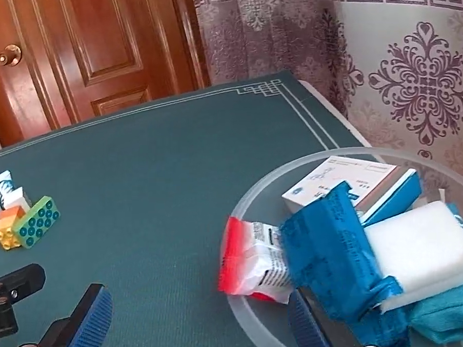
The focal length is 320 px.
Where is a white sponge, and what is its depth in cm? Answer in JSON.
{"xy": [420, 250], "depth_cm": 13.1}
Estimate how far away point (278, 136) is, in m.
0.385
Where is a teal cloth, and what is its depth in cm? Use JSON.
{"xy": [454, 309], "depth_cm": 12.5}
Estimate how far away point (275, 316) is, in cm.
18.9
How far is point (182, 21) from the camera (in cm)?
81.6
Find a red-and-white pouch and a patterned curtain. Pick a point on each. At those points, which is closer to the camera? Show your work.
Red-and-white pouch: pixel (251, 258), depth: about 18.4 cm
Patterned curtain: pixel (454, 74), depth: about 23.4 cm
Compare the depths: 18.4 < 23.4
Closer to the camera: red-and-white pouch
